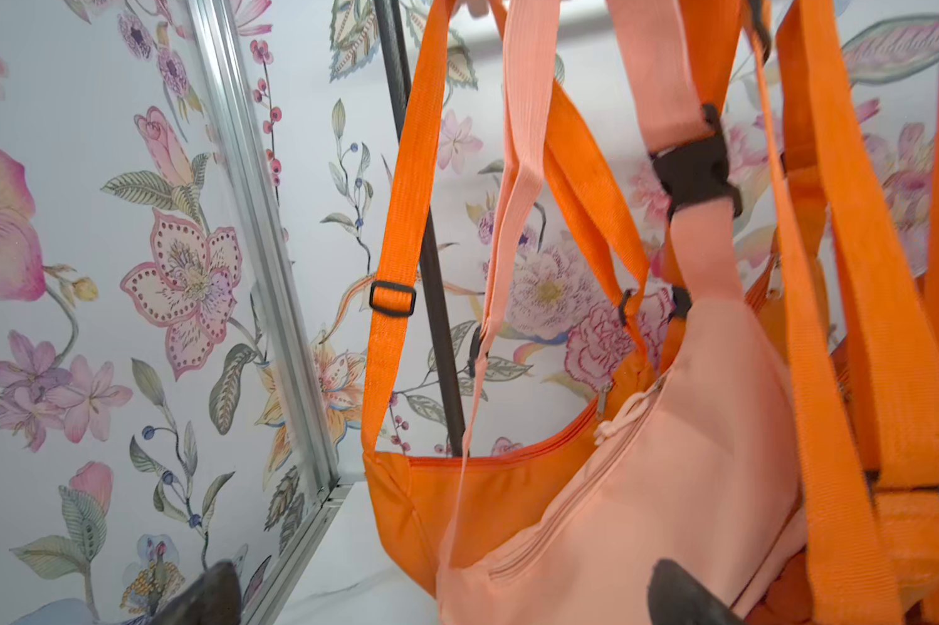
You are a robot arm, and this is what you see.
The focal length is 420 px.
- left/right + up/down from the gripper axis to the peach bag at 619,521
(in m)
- right 0.117 m; down 0.140 m
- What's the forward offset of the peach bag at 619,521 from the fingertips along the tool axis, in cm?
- 14.3 cm
